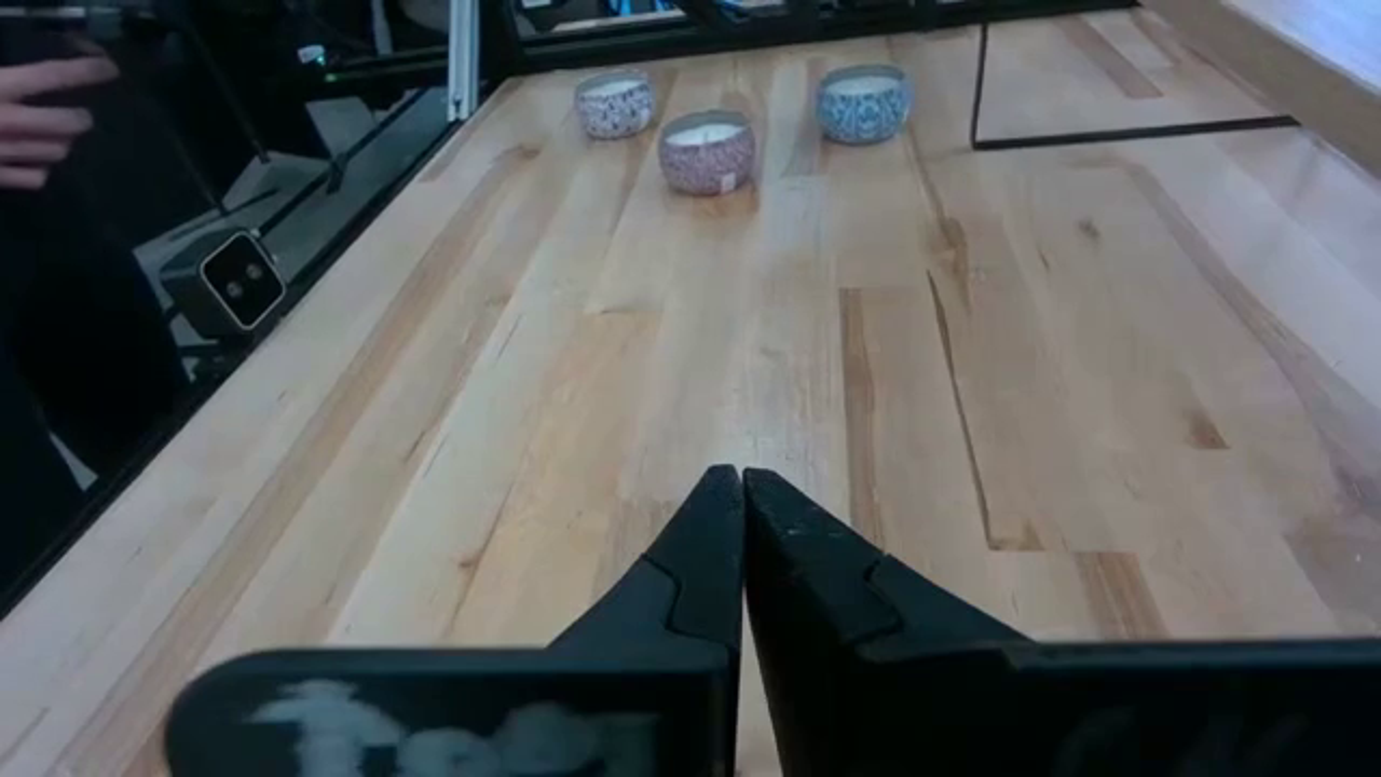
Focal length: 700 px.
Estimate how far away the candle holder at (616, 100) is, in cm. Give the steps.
Actual span ≈ 6.0 cm
Edges: (579, 112), (655, 97)
Span in pixels = √((655 − 579)² + (112 − 97)²) = 77 px
Distance from the camera = focal length × actual span / span in pixels = 700 × 6.0 / 77 = 54.5 cm
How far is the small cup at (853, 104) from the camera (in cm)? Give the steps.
Actual span ≈ 6.2 cm
Edges: (816, 104), (909, 104)
Span in pixels = 909 − 816 = 93 px
Distance from the camera = focal length × actual span / span in pixels = 700 × 6.2 / 93 = 46.7 cm
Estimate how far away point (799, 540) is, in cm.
8.0
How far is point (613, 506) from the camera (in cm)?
26.8
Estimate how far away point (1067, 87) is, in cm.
49.6
